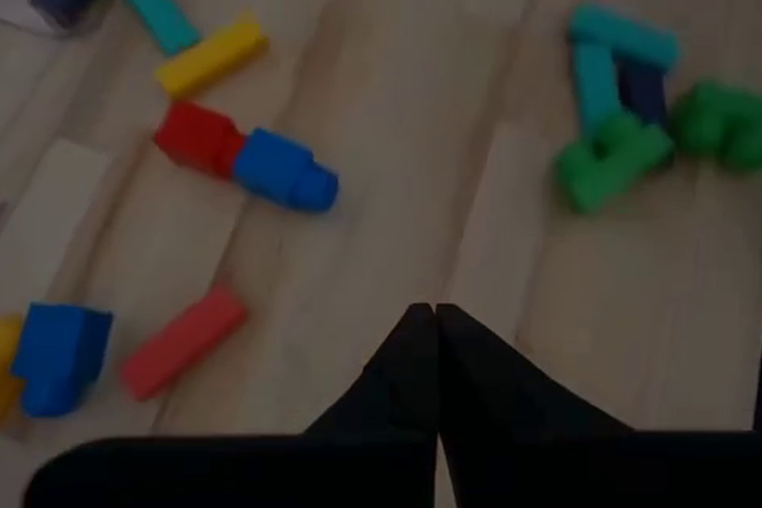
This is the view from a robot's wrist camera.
The estimated width of the red block at pixel (194, 330) is 0.027 meters.
For the yellow block at pixel (226, 50), the width is 0.024 meters.
The physical width of the chunky green block at pixel (604, 162) comes out to 0.039 meters.
Between the red block at pixel (194, 330) and the cyan block at pixel (650, 45), the nearer to the camera turns out to be the red block.
